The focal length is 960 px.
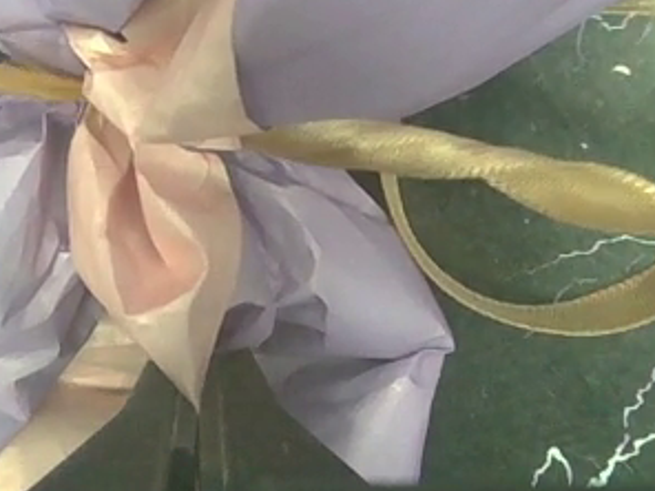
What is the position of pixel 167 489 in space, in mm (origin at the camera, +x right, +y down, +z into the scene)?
(-14, 21, 83)

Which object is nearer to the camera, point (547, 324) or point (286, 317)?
point (286, 317)

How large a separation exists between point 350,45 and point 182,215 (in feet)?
0.09

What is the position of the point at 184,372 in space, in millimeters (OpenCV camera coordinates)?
(-17, 15, 109)

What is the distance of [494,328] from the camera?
0.15 m

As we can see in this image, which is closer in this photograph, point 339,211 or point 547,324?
point 339,211

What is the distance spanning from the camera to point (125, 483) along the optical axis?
0.08 m

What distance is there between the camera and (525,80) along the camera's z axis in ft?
0.46

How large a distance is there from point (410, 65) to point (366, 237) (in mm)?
39

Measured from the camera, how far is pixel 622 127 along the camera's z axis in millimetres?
139

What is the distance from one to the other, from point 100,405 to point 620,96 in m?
0.08

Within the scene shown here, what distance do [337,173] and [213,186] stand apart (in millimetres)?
29

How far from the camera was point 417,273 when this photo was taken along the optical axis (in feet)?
0.45

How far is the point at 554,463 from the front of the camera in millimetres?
157

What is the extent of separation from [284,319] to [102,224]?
0.096ft

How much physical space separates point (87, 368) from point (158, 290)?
0.03 meters

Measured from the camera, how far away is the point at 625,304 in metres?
0.15

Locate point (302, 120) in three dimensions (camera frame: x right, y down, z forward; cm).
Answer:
(-0.3, -1.3, 10.3)

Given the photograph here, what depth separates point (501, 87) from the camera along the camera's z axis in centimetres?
14.1

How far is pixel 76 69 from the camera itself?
0.338 feet
